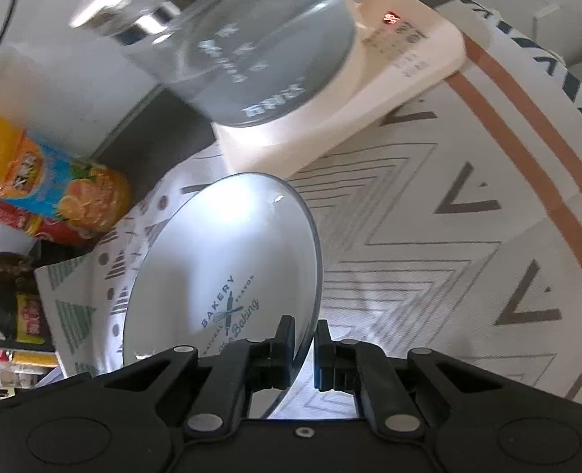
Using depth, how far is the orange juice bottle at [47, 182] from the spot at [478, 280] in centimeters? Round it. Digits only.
40
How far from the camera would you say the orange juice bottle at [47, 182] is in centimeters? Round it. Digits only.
28
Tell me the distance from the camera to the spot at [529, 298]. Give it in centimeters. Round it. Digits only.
17
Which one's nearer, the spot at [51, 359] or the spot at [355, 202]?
spot at [355, 202]
